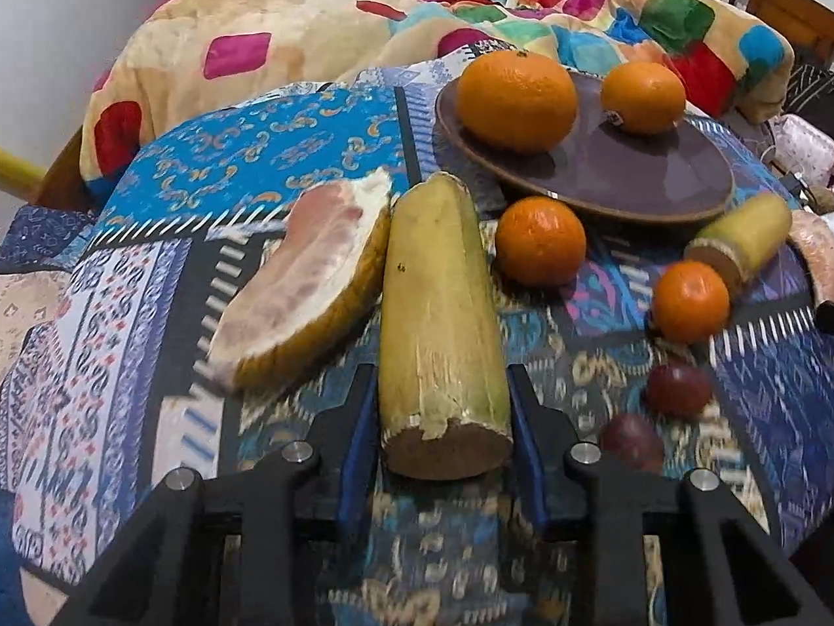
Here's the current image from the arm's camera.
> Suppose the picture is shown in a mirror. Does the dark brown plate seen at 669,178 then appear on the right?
no
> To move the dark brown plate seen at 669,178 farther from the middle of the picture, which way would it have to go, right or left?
right
